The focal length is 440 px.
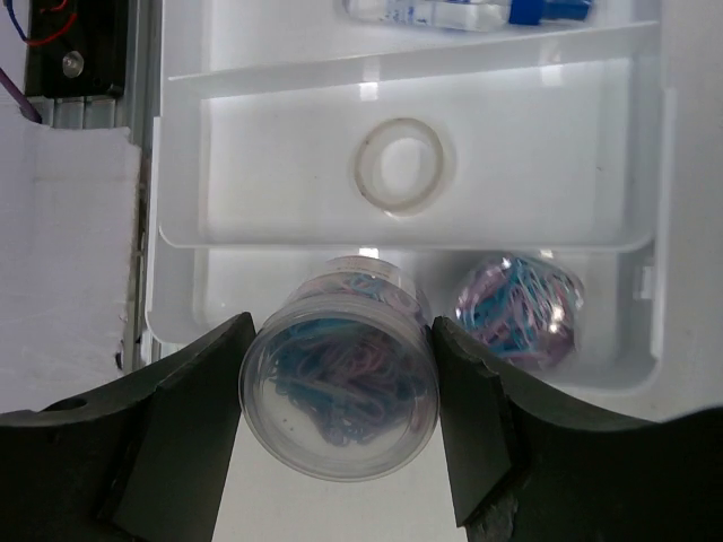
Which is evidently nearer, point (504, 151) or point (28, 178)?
point (504, 151)

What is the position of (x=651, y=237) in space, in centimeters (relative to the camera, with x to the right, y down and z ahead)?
(12.6, -1.7, 19.1)

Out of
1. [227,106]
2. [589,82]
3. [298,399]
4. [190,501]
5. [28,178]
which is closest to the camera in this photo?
[190,501]

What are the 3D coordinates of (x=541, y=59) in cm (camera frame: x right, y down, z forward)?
(9.6, -11.7, 23.4)

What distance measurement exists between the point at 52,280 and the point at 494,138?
336mm

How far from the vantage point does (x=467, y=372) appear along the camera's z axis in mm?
103

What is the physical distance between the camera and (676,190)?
0.22m

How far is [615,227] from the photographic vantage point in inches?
8.84

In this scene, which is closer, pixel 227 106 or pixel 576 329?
pixel 576 329

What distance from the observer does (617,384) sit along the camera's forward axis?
19.4 centimetres

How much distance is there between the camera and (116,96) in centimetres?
32.3

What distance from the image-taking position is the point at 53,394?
0.34 meters

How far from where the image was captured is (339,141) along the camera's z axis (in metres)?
0.27

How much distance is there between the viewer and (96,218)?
1.068ft

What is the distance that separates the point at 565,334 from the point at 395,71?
172mm

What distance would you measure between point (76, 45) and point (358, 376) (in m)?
0.35

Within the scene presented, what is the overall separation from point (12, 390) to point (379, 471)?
361mm

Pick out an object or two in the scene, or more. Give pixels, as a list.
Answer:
- clear tape ring (398, 166)
